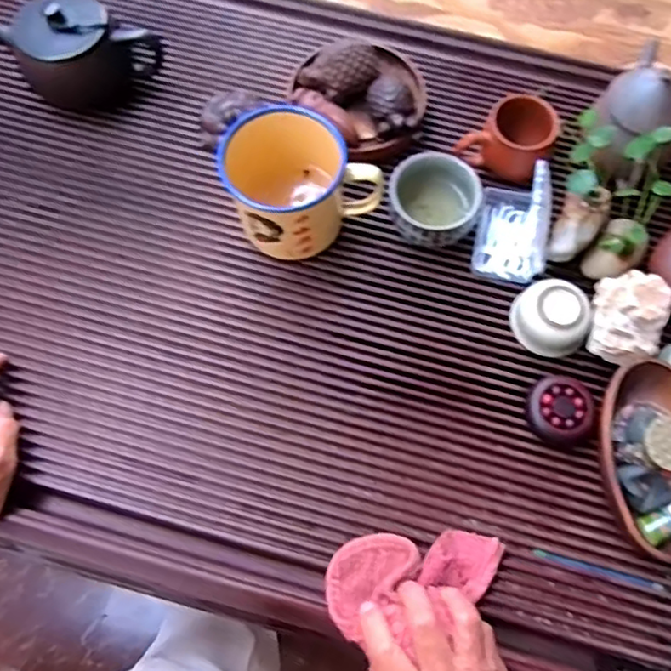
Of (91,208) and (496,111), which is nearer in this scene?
(496,111)

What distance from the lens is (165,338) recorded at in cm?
53.9

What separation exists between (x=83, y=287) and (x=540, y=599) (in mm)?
453

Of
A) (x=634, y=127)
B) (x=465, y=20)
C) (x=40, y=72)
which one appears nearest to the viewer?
(x=634, y=127)

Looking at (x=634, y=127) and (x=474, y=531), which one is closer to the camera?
(x=474, y=531)

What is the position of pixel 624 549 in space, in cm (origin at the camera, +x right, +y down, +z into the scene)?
(22.1, 16.4, 46.0)

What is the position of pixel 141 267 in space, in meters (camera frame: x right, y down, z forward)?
(-0.170, -0.060, 0.562)

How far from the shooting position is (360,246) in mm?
552

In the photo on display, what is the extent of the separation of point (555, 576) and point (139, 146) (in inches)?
20.46

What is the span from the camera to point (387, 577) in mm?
444

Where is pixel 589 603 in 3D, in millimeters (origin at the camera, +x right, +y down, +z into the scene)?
(190, 200, 451)

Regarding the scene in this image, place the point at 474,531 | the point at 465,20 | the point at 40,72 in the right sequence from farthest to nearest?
the point at 465,20 → the point at 40,72 → the point at 474,531

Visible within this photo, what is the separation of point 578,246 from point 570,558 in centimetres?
24.8

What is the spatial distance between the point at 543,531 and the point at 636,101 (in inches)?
14.21

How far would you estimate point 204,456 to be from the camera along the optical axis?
508 mm

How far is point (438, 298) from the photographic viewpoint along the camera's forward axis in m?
0.55

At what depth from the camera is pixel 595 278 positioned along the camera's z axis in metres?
0.53

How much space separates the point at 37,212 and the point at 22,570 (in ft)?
2.85

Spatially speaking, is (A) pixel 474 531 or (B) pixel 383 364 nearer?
(A) pixel 474 531

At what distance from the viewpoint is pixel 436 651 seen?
1.269ft

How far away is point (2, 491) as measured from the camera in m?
0.47

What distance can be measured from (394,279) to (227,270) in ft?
0.48

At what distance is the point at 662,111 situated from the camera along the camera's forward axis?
19.86 inches
